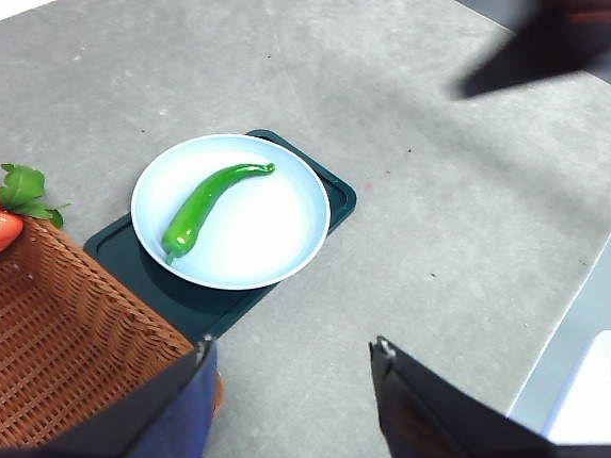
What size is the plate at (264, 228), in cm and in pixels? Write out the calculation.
Actual size ~ 20.4 cm
Edges: (131, 211), (328, 211)
Size in pixels = 328 - 131 = 197 px
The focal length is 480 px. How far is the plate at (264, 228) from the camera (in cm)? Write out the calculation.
Depth = focal length * actual size / size in pixels = 480 * 20.4 / 197 = 49.7 cm
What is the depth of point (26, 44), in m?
0.635
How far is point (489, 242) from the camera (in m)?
0.552
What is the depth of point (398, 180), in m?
0.589
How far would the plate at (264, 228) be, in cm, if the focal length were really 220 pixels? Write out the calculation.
Depth = focal length * actual size / size in pixels = 220 * 20.4 / 197 = 22.8 cm
